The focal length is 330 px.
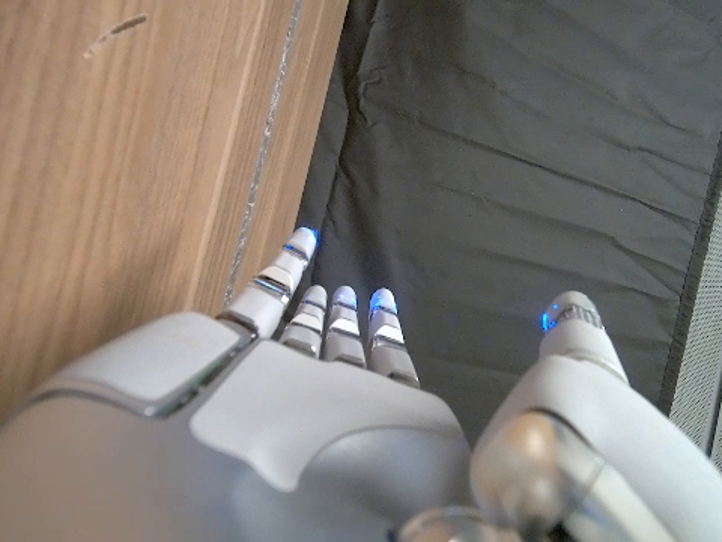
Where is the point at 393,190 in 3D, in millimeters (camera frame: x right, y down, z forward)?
(61, -134, 608)

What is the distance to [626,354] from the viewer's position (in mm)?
632

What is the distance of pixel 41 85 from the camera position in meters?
0.113

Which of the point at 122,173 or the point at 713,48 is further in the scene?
the point at 713,48

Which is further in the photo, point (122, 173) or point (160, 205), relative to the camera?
point (160, 205)

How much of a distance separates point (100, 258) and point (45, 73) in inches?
2.68

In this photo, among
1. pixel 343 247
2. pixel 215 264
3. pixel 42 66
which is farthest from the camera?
pixel 343 247

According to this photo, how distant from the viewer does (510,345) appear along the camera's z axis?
0.616 m

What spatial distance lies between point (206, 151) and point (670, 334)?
859mm

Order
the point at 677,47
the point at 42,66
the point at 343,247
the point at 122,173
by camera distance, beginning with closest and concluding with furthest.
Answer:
1. the point at 42,66
2. the point at 122,173
3. the point at 343,247
4. the point at 677,47

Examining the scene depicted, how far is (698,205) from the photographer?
64.5cm

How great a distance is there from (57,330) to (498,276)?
609 millimetres

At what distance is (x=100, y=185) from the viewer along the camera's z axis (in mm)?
146

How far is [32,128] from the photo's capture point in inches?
4.48

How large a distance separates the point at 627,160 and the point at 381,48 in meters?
0.522

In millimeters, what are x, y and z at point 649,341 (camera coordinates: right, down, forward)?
(584, 131, 634)

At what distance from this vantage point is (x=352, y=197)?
60.5 cm

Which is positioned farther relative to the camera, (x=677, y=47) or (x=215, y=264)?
(x=677, y=47)

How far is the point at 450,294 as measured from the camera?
609 mm

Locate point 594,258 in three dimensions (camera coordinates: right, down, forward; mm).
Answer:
(461, -23, 628)

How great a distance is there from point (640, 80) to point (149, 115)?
0.869 m

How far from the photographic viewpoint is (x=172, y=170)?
0.194m

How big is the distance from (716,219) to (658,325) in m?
0.246
